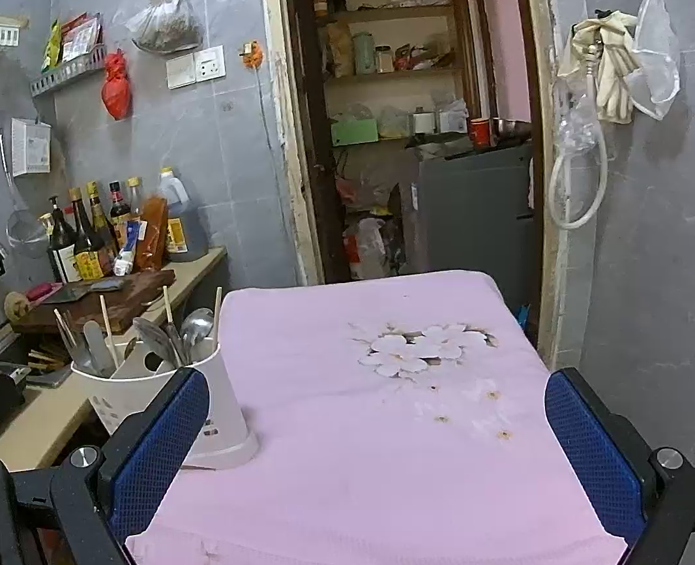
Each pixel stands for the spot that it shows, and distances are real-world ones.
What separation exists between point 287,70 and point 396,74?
1366 mm

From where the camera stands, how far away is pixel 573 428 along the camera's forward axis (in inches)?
3.41

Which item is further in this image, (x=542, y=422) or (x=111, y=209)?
(x=111, y=209)

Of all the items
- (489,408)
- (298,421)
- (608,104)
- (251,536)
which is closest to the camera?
(251,536)

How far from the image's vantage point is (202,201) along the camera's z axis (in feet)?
3.411

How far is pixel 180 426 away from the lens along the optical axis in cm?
9.5

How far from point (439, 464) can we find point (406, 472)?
0.032 meters

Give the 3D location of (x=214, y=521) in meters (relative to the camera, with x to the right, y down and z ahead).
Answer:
(-0.124, 0.220, 0.307)

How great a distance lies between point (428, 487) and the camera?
32.5 cm

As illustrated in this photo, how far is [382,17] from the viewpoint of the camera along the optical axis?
1.935m

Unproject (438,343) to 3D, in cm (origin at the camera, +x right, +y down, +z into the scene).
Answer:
(12.5, 8.5, 54.3)

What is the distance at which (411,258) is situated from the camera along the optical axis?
1.818 m

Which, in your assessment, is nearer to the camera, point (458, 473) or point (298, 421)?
point (458, 473)

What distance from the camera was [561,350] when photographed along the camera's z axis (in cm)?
116.2

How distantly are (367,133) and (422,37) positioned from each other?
0.694 meters

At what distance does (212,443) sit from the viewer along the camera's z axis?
1.216 ft

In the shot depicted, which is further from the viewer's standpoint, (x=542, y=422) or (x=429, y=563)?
(x=542, y=422)

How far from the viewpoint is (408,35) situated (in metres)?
1.975

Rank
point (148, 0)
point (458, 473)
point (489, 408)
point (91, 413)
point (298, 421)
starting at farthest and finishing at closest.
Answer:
point (148, 0), point (91, 413), point (298, 421), point (489, 408), point (458, 473)

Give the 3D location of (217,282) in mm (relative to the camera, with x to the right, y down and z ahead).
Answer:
(-380, 4, 1131)

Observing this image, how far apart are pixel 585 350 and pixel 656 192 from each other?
0.628 metres

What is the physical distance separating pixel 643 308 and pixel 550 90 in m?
0.615

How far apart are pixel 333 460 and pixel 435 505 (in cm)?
11.5
